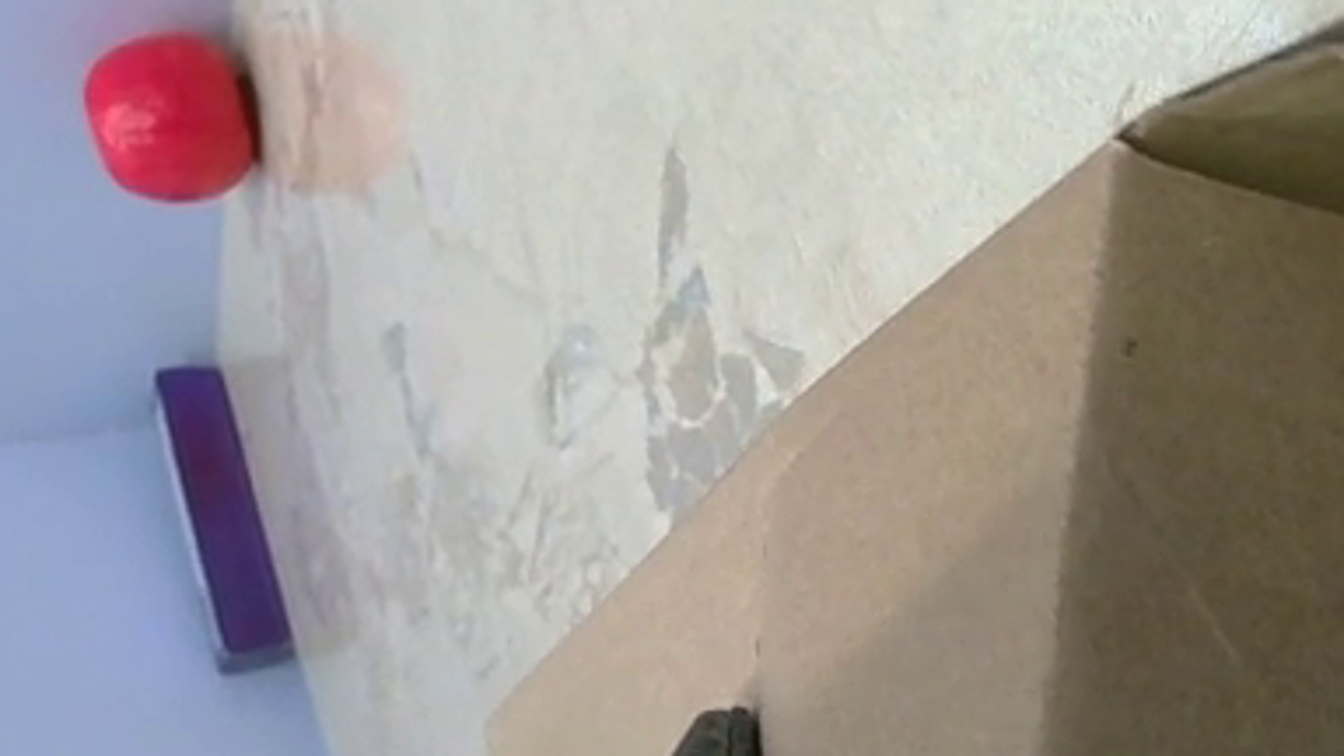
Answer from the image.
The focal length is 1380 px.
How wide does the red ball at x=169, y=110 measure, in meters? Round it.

~0.07 meters

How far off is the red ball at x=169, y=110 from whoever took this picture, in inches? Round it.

~25 inches

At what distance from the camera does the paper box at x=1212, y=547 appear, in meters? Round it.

~0.09 meters

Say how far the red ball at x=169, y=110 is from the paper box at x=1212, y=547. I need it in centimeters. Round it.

~65 centimeters

